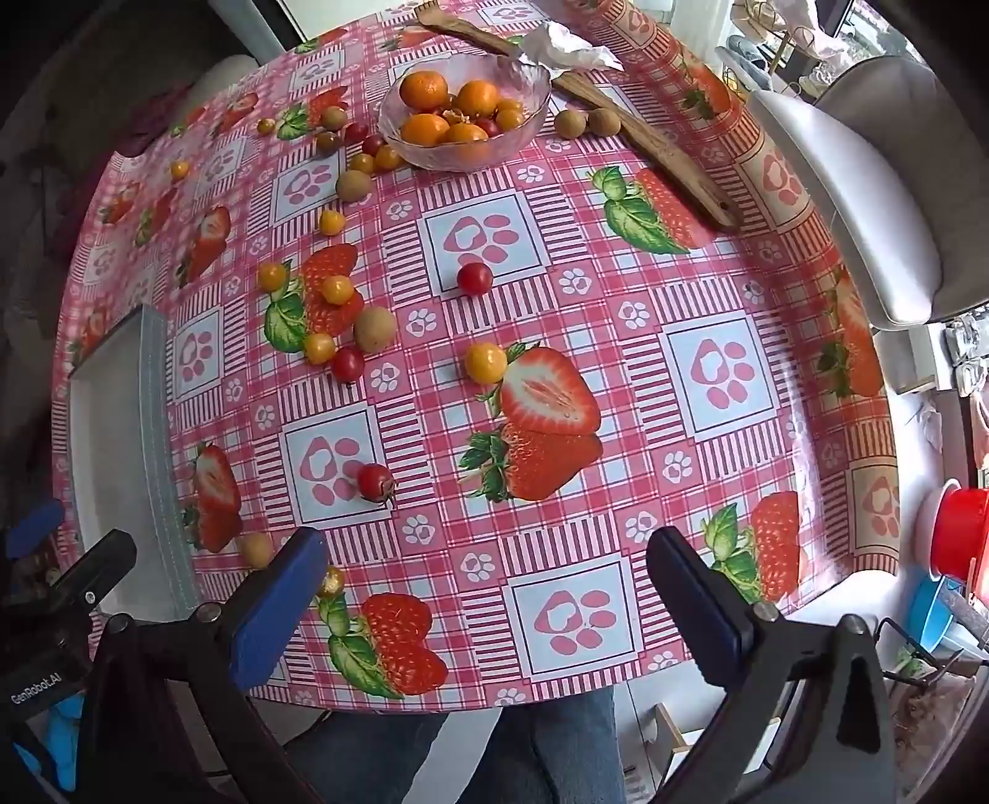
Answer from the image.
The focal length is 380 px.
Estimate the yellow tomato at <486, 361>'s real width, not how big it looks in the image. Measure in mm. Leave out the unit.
23
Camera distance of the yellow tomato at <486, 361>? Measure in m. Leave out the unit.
0.205
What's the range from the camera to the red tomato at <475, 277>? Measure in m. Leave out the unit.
0.213
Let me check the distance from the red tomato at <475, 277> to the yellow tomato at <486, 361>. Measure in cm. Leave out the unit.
5.2
